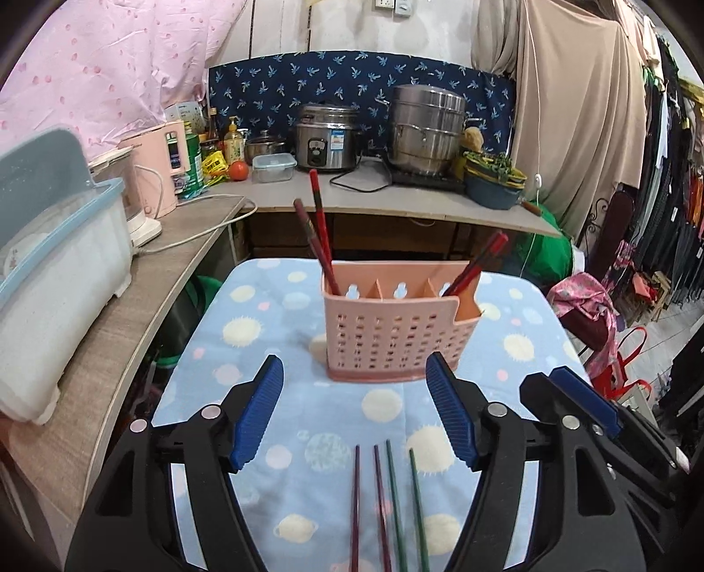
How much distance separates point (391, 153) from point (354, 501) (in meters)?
0.991

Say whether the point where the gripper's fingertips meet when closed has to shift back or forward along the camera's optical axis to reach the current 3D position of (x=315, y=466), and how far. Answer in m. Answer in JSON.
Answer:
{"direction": "forward", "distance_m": 0.118}

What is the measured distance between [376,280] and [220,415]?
258mm

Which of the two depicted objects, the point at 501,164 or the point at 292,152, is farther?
the point at 292,152

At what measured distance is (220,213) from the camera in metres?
0.589

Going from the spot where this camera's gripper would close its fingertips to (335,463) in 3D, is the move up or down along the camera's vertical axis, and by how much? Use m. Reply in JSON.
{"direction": "down", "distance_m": 0.162}

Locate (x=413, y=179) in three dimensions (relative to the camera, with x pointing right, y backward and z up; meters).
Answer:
(0.210, -0.877, 0.370)

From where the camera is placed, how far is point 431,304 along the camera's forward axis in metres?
0.260

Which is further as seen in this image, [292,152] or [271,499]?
[292,152]

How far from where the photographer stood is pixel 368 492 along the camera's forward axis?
22.7 cm

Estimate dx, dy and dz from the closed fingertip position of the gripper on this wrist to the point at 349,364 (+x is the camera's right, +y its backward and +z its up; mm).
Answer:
(-5, -193, -62)

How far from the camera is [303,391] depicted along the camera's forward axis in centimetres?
32.6

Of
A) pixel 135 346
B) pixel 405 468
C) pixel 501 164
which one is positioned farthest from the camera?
pixel 501 164

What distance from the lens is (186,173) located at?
675mm

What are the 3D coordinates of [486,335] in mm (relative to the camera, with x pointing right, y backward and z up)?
(224, -409, -84)

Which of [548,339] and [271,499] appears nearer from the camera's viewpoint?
[271,499]

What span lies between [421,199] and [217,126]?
891 mm

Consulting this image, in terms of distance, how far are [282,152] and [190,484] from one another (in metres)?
1.190

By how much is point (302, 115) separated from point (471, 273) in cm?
89.8

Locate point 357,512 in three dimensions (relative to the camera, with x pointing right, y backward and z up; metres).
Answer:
(0.005, -0.207, -0.235)

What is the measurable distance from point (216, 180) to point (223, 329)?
691 millimetres

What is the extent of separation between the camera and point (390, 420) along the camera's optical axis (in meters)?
0.298

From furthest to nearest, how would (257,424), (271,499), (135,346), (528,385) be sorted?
(135,346) > (271,499) > (528,385) > (257,424)

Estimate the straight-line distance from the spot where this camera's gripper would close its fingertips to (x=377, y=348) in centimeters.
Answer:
17.7

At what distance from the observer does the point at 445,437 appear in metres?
0.278

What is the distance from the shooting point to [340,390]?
0.330 metres

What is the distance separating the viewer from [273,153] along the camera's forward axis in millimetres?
1000
